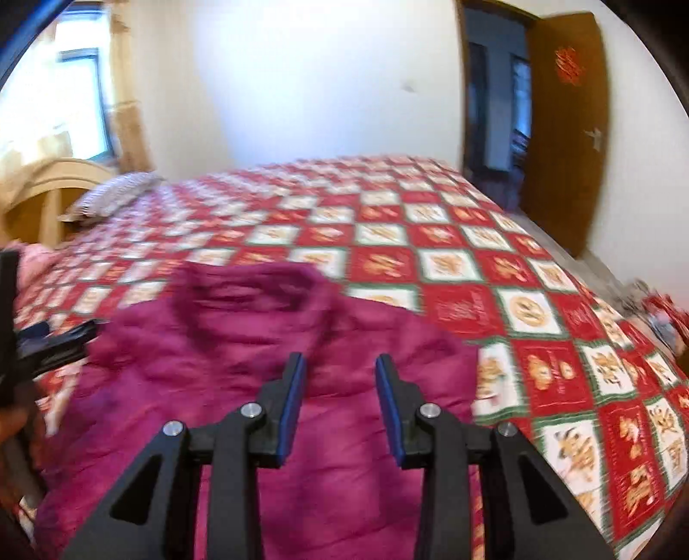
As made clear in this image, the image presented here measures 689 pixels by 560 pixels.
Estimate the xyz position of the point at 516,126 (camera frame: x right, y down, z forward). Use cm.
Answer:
(269.0, -249.7, 263.4)

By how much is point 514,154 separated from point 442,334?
4350 mm

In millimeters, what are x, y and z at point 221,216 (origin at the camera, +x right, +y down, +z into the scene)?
(-284, -192, 595)

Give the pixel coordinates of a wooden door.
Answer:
[564, 129]

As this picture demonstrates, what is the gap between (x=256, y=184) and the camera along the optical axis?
2.704ft

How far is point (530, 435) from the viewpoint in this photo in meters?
0.154

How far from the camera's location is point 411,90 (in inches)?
58.09

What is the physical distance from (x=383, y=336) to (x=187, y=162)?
2.394m

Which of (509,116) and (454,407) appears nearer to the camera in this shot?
(454,407)

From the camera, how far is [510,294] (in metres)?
0.292

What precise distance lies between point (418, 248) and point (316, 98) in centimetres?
181.8

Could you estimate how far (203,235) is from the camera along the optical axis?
51.7 centimetres

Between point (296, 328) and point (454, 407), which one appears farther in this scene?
point (296, 328)

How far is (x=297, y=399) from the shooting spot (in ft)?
0.296

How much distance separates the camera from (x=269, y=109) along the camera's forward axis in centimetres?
160.5

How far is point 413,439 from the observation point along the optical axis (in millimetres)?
64

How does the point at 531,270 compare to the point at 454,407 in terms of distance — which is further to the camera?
the point at 531,270

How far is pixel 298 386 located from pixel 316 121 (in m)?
2.068
